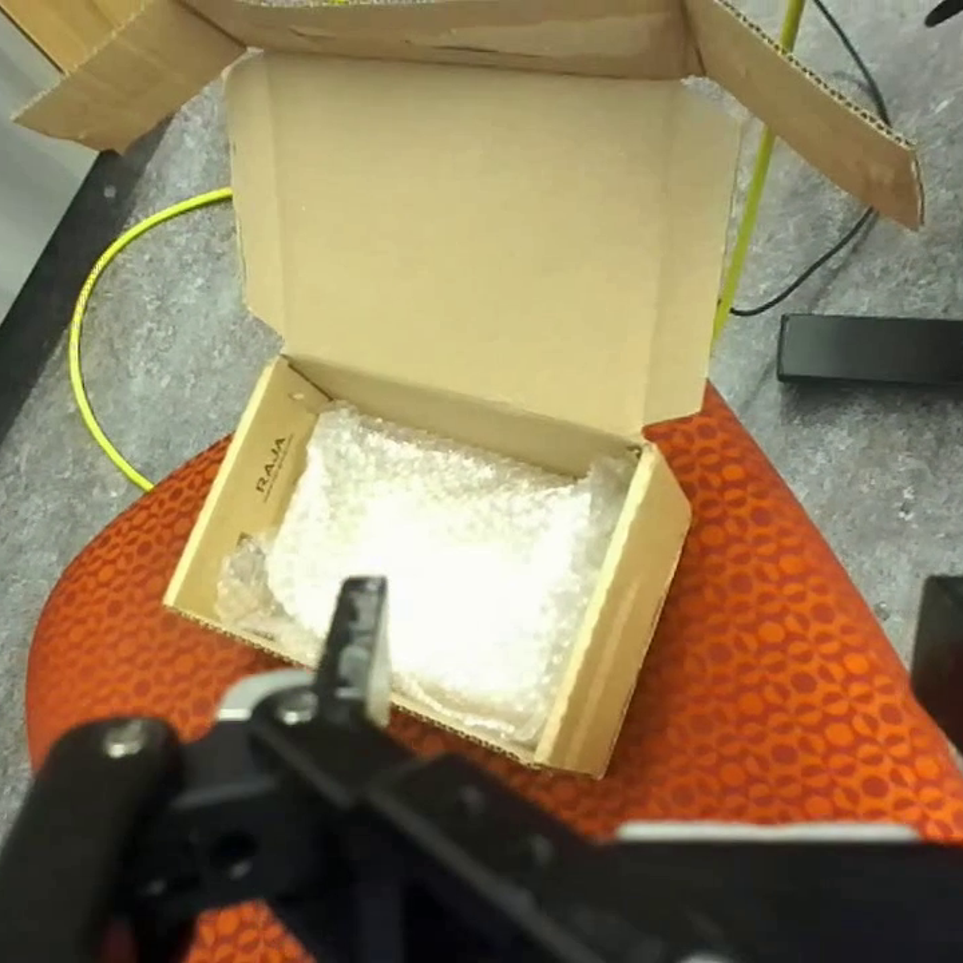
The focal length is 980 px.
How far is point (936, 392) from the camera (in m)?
1.023
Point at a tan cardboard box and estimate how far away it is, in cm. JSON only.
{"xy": [483, 151], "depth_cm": 43.0}
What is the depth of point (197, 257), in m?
1.330
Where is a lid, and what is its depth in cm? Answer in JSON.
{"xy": [483, 209], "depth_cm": 44.2}
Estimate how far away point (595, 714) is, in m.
0.465
